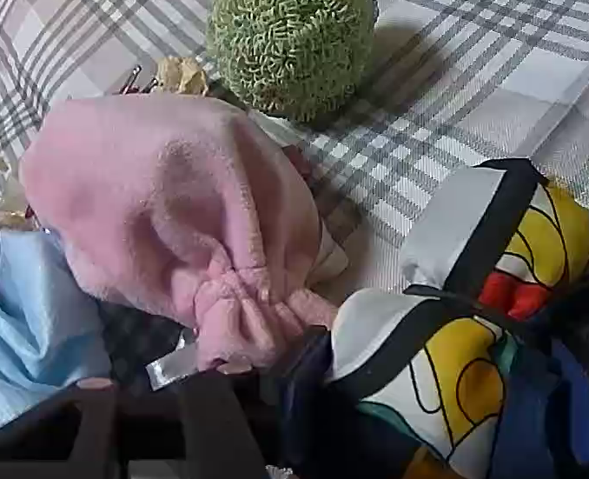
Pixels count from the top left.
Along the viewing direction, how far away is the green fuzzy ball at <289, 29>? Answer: It's about 19.8 centimeters away.
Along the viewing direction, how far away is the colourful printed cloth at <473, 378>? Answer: It's about 11.7 centimeters away.
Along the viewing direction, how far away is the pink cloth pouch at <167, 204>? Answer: It's about 16.2 centimeters away.
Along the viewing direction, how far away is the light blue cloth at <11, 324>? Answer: It's about 16.7 centimeters away.
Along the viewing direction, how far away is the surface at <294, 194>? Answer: It's about 18.4 centimeters away.
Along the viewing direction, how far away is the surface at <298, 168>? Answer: It's about 22.4 centimeters away.
